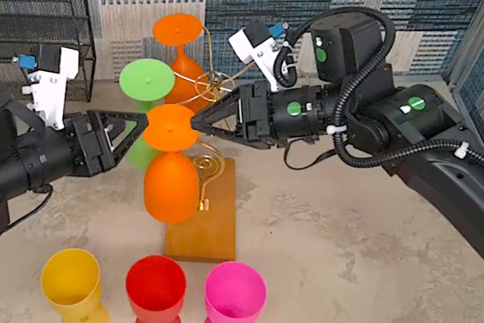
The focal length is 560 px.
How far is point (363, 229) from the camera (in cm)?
100.8
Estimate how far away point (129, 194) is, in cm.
105.7
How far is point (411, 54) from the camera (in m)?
1.242
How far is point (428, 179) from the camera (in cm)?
51.6
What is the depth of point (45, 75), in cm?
59.9
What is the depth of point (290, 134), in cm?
64.1
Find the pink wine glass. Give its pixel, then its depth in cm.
(236, 293), 81.1 cm
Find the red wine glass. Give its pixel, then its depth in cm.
(156, 299), 75.0 cm
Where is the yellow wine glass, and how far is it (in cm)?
(65, 281), 80.6 cm
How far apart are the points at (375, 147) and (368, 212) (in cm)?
53.8
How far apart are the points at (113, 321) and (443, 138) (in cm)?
58.3
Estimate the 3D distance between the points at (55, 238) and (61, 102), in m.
0.467
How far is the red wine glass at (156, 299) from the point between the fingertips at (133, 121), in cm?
24.9
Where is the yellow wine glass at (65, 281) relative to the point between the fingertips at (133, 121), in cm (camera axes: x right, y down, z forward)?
-10.5, 22.6, 13.3
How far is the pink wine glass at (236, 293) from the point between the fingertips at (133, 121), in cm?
31.4
